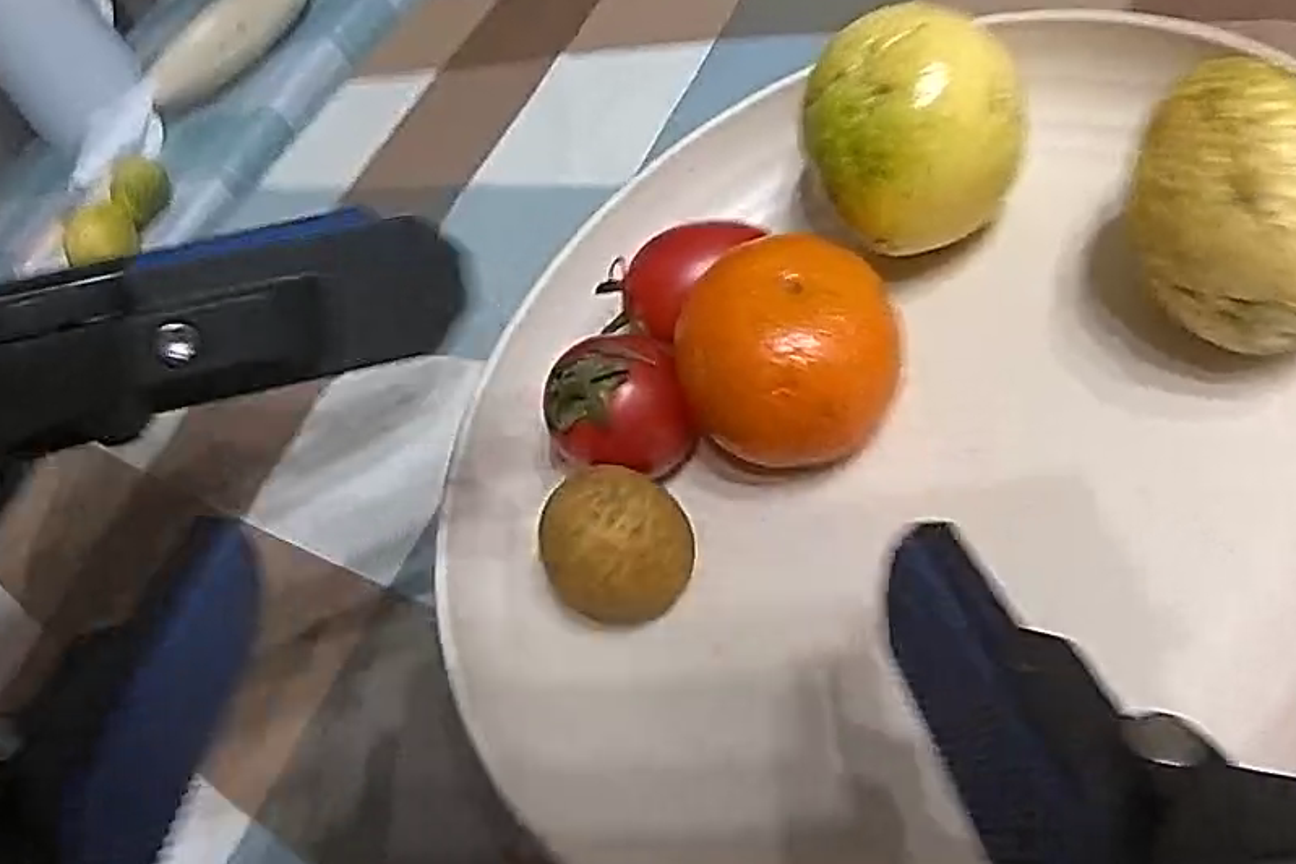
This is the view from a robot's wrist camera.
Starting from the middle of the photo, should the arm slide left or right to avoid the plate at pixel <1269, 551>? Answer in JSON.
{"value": "left"}
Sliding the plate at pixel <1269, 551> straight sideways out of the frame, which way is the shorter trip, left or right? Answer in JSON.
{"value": "right"}
